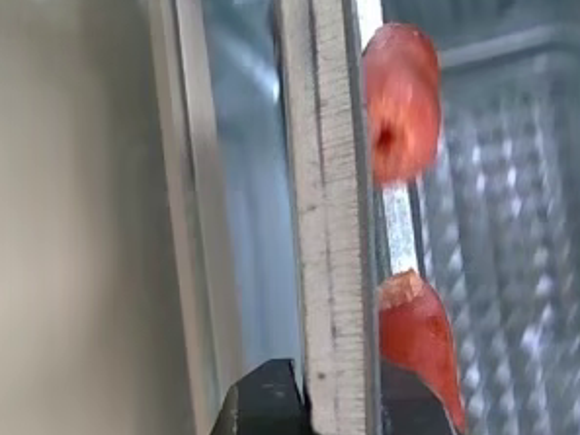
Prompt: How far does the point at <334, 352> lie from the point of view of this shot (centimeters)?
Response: 6.5 centimeters

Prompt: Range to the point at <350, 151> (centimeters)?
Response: 6.9 centimeters

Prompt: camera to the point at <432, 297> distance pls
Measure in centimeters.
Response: 14.4 centimeters

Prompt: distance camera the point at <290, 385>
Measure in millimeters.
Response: 81 millimeters

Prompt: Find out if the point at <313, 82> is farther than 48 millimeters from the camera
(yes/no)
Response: Yes

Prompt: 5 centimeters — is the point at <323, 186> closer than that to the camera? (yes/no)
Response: No

